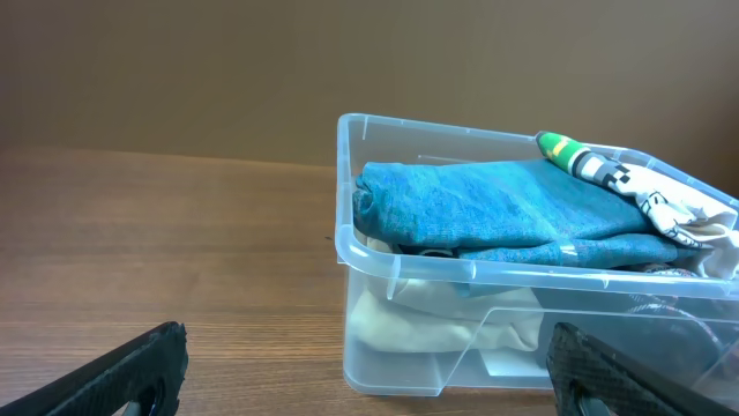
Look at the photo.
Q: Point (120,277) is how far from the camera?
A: Close to 34.9 cm.
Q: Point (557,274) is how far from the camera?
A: Close to 21.4 cm.
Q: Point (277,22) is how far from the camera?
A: Close to 51.3 cm.
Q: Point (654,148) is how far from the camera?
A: Close to 68.9 cm.
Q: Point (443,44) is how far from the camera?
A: Close to 54.9 cm.
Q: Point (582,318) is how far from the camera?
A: Close to 24.2 cm.
